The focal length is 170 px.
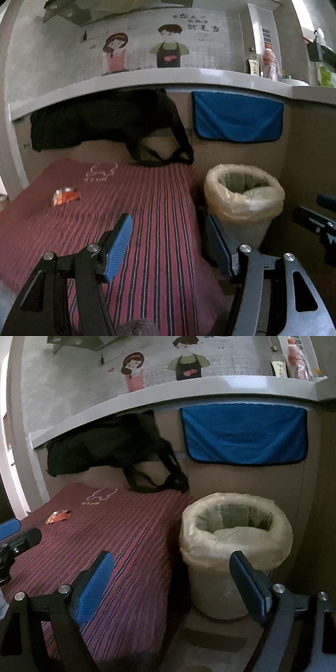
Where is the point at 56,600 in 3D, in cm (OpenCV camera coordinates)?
(-5.3, 4.5, 6.0)

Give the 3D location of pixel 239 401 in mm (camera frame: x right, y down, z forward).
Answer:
(194, -280, 383)

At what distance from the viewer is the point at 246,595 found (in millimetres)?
76

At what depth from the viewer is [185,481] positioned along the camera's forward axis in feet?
1.713

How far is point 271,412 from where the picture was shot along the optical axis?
1.158 ft

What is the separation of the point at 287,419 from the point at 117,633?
1.980 feet

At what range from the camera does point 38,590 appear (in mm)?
229

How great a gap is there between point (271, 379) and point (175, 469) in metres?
0.384

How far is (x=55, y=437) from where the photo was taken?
68.5 cm

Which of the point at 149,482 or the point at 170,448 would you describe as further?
the point at 149,482

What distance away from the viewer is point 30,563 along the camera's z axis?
0.969 ft

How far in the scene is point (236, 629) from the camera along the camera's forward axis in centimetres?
36.5

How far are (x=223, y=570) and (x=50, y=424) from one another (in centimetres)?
127.3

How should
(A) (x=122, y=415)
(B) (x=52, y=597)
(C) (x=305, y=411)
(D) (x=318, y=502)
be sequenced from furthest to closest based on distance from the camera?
(A) (x=122, y=415) → (D) (x=318, y=502) → (C) (x=305, y=411) → (B) (x=52, y=597)

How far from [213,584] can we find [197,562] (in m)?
0.066

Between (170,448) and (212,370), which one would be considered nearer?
(170,448)

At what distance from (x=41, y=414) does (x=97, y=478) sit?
72.3 cm

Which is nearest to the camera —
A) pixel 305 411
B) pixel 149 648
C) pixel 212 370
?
pixel 149 648

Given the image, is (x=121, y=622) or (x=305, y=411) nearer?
(x=121, y=622)

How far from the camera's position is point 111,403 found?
49.2 cm

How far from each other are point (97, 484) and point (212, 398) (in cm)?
57.3

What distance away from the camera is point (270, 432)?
37.6cm

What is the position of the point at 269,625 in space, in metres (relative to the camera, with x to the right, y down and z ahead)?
(0.039, 0.047, 0.046)
